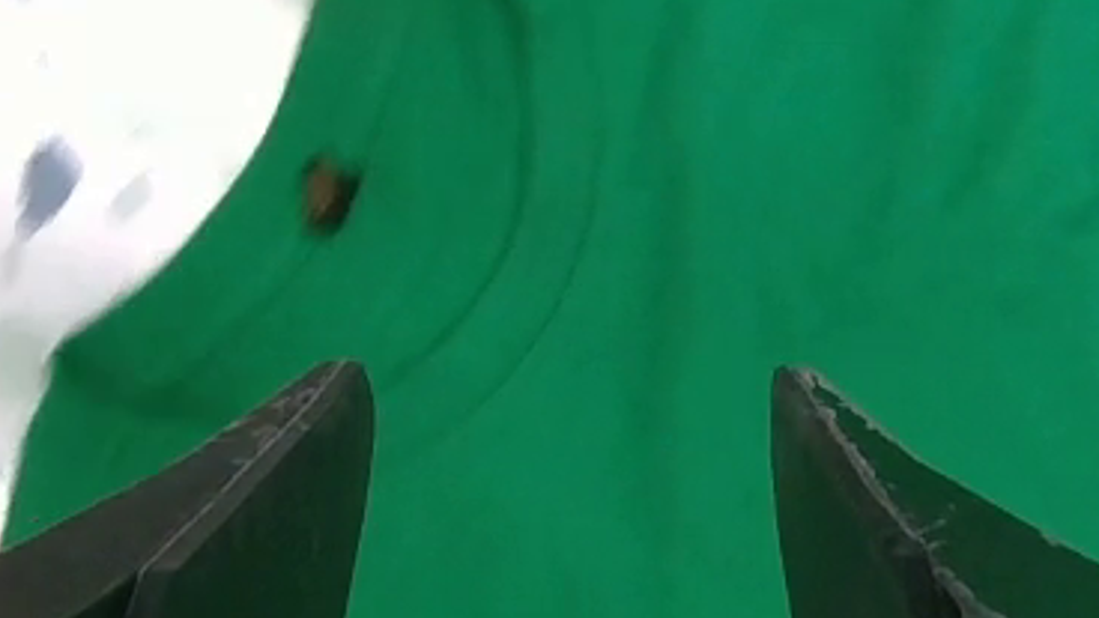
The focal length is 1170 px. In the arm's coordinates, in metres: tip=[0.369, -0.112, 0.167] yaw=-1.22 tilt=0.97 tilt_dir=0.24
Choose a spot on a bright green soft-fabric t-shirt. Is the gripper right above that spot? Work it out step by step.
Bright green soft-fabric t-shirt: at (855, 1)
Spot straight below the gripper: (489, 364)
Gap right in the image ≈ 0.099 m
Gap up in the image ≈ 0.100 m
Image right, in the arm's axes = (cos(yaw), sin(yaw)) = (cos(-1.22), sin(-1.22)) = (0.344, -0.939)
Image up, in the arm's axes = (-sin(yaw), cos(yaw)) = (0.939, 0.344)
Move = gap right × image right + gap up × image up = 0.099 × (0.344, -0.939) + 0.100 × (0.939, 0.344) = (0.128, -0.059) m
Goal = tip + move = (0.369, -0.112) + (0.128, -0.059) = (0.497, -0.171) m
Length of the move = √(0.128² + (-0.059)²) = 0.141 m
Lined up (within 0.02 m)? 0.141 ≥ 0.02, so no
